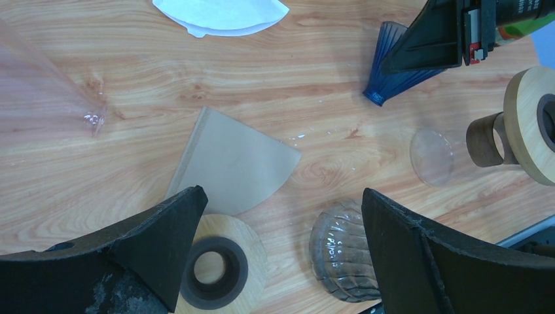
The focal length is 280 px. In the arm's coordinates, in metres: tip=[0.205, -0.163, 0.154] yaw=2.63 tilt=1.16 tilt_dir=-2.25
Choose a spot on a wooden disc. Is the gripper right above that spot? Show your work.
Wooden disc: pixel (531, 84)
Spot straight below the gripper: (227, 208)
Offset right in the image: about 0.255 m
Offset up in the image: about 0.117 m
Image right, in the arm's axes = (cos(yaw), sin(yaw)) = (cos(2.63), sin(2.63)) = (-0.872, 0.490)
Image up, in the arm's axes = (-sin(yaw), cos(yaw)) = (-0.490, -0.872)
Move = offset right * image right + offset up * image up = 0.255 * (-0.872, 0.490) + 0.117 * (-0.490, -0.872) = (-0.280, 0.023) m
Target = tip + move = (0.205, -0.163) + (-0.280, 0.023) = (-0.075, -0.140) m
Length of the move = sqrt((-0.280)^2 + 0.023^2) = 0.281 m
Lined up (within 0.02 m)? 0.281 >= 0.02, so no
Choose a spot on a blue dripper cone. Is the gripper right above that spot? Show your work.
Blue dripper cone: pixel (388, 85)
Spot straight below the gripper: (227, 208)
Offset right in the image: about 0.183 m
Offset up in the image: about 0.154 m
Image right, in the arm's axes = (cos(yaw), sin(yaw)) = (cos(2.63), sin(2.63)) = (-0.872, 0.490)
Image up, in the arm's axes = (-sin(yaw), cos(yaw)) = (-0.490, -0.872)
Move = offset right * image right + offset up * image up = 0.183 * (-0.872, 0.490) + 0.154 * (-0.490, -0.872) = (-0.235, -0.045) m
Target = tip + move = (0.205, -0.163) + (-0.235, -0.045) = (-0.030, -0.208) m
Length of the move = sqrt((-0.235)^2 + (-0.045)^2) = 0.239 m
Lined up (within 0.02 m)? 0.239 >= 0.02, so no
